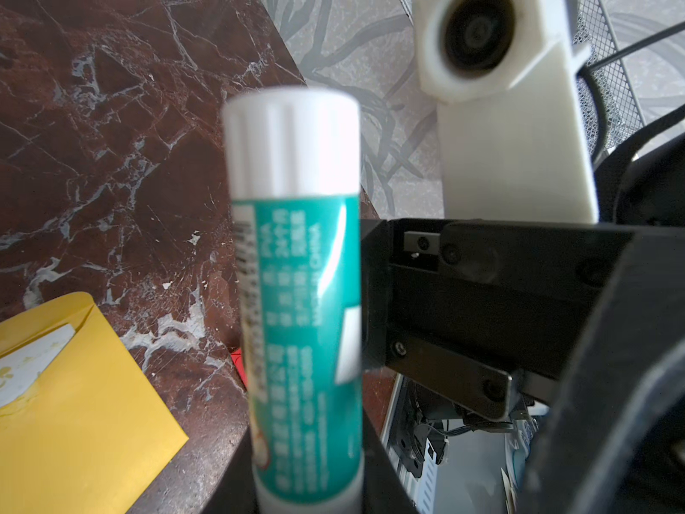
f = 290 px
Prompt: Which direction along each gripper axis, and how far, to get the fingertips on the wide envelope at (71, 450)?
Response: Shift 0.134 metres left, 0.076 metres down and 0.035 metres forward.

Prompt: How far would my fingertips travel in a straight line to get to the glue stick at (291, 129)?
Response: Around 0.086 metres to the glue stick at (291, 129).

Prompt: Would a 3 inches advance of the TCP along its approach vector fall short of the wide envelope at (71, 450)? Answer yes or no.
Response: no

